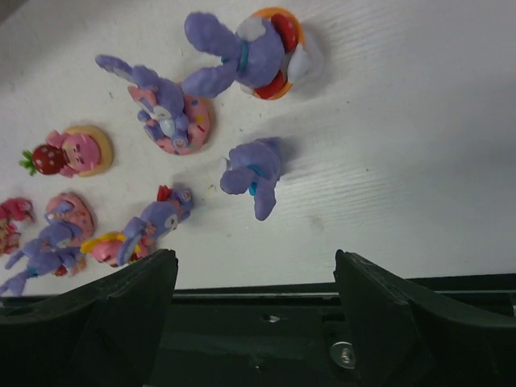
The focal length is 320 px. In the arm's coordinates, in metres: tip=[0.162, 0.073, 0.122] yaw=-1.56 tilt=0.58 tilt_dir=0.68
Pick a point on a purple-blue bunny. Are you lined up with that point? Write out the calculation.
Purple-blue bunny: pixel (251, 52)
Where the gripper would land: (308, 159)
Offset right in the picture ≈ -0.018 m
Offset up in the picture ≈ 0.077 m
Picture right, in the arm's axes = (cos(yaw), sin(yaw)) = (cos(-1.56), sin(-1.56)) = (0.011, -1.000)
Picture up, in the arm's axes = (-sin(yaw), cos(yaw)) = (1.000, 0.011)
Move = offset right × picture right + offset up × picture up = -0.018 × (0.011, -1.000) + 0.077 × (1.000, 0.011) = (0.077, 0.019) m
Goal = tip + move = (0.162, 0.073) + (0.077, 0.019) = (0.239, 0.092) m
Distance to move = √(0.077² + 0.019²) = 0.079 m
Lined up (within 0.02 m)? 0.079 ≥ 0.02, so no
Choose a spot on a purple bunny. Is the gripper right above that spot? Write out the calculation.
Purple bunny: pixel (255, 161)
Where the gripper would land: (308, 159)
Offset right in the picture ≈ -0.024 m
Offset up in the picture ≈ 0.012 m
Picture right, in the arm's axes = (cos(yaw), sin(yaw)) = (cos(-1.56), sin(-1.56)) = (0.011, -1.000)
Picture up, in the arm's axes = (-sin(yaw), cos(yaw)) = (1.000, 0.011)
Move = offset right × picture right + offset up × picture up = -0.024 × (0.011, -1.000) + 0.012 × (1.000, 0.011) = (0.012, 0.024) m
Goal = tip + move = (0.162, 0.073) + (0.012, 0.024) = (0.174, 0.097) m
Distance to move = √(0.012² + 0.024²) = 0.027 m
Lined up (within 0.02 m)? 0.027 ≥ 0.02, so no
